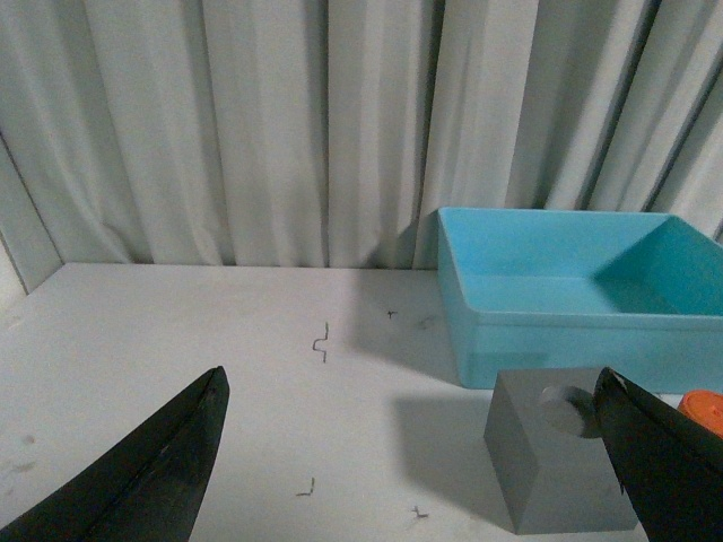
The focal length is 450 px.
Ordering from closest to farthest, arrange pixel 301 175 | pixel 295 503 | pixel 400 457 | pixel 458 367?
pixel 295 503
pixel 400 457
pixel 458 367
pixel 301 175

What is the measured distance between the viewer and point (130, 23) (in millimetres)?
475

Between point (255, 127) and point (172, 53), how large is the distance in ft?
0.38

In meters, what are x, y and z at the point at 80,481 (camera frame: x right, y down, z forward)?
(-0.041, 0.030, 0.066)

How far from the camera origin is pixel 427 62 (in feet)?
1.67

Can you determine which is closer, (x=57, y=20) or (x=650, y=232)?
(x=57, y=20)

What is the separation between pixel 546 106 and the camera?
547mm

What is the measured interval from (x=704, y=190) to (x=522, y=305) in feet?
0.93

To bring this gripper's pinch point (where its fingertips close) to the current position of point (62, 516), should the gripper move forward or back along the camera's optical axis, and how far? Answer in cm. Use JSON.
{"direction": "back", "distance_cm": 4.2}

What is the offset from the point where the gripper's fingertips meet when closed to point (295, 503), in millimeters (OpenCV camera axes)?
(-61, 157, 252)

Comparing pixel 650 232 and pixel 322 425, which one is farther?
pixel 650 232

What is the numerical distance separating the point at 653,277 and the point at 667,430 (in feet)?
2.12

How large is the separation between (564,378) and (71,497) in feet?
1.18

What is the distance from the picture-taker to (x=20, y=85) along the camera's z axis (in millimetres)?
506

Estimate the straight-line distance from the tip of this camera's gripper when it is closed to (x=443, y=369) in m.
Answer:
0.40

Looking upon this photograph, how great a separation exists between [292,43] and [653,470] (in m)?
0.52

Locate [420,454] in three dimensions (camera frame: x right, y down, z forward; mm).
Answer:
(52, 155, 393)

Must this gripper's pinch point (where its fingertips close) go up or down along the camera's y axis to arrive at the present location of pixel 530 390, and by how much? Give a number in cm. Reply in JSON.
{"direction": "down", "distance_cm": 6.5}

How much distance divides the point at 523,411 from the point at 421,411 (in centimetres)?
12.8

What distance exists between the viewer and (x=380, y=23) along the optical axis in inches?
18.82

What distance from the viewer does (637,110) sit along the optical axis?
0.53 metres

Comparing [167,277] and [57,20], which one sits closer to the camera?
[57,20]

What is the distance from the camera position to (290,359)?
49.7 cm

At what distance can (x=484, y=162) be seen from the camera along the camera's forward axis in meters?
0.56

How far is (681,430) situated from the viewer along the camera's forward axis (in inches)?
3.06

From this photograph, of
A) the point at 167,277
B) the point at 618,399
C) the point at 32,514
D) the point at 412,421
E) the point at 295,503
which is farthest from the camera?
the point at 167,277

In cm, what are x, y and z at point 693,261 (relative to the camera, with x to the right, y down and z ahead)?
(41.1, -2.0, 55.3)
